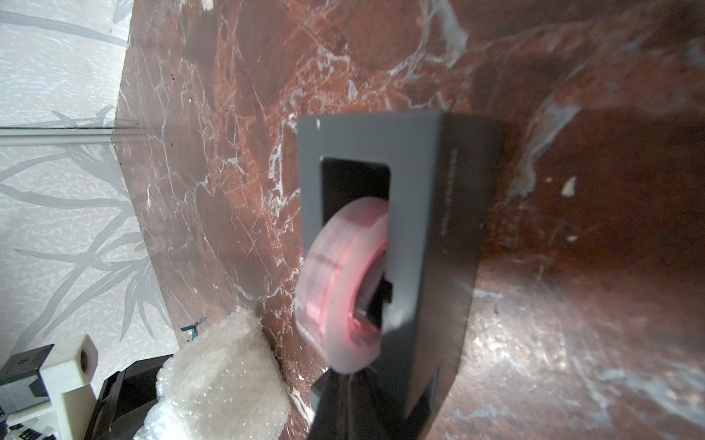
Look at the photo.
In three-dimensional space, how far apart are the spot at (x=498, y=378) and the spot at (x=217, y=161)?
Best guess: 26.5 cm.
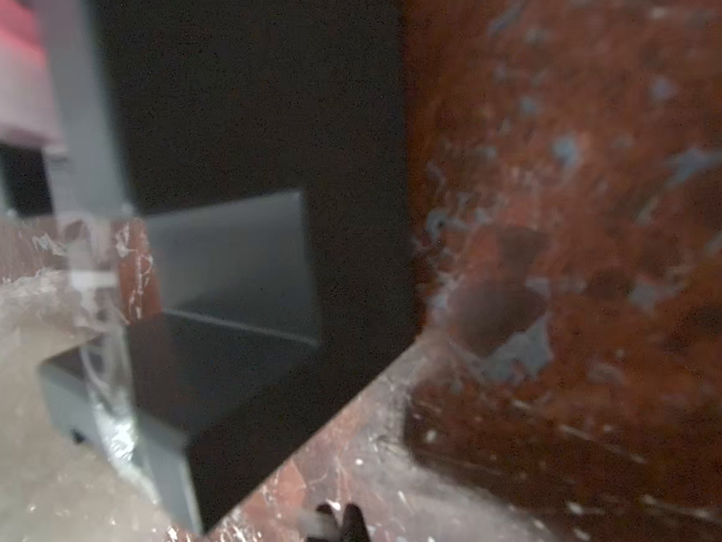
In three-dimensional space, how far apart are the spot at (x=688, y=389) and the spot at (x=649, y=107)?
Best guess: 4.0 cm.
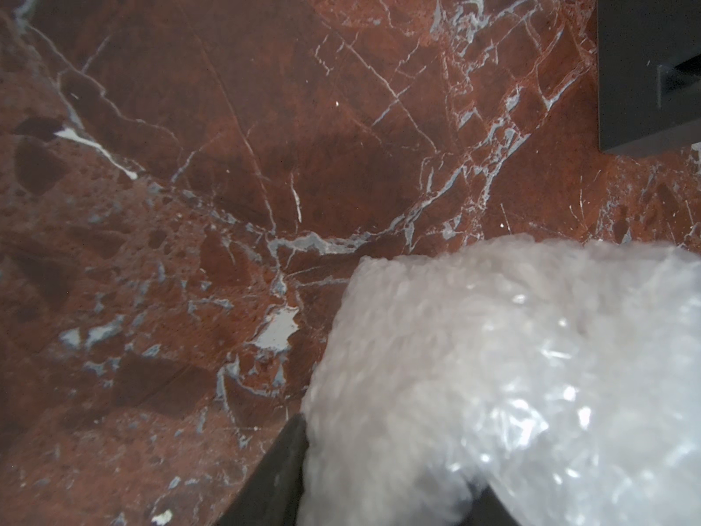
In three-dimensional space, how far apart are the spot at (x=227, y=121) and the spot at (x=689, y=193)?
Best guess: 32.9 cm.
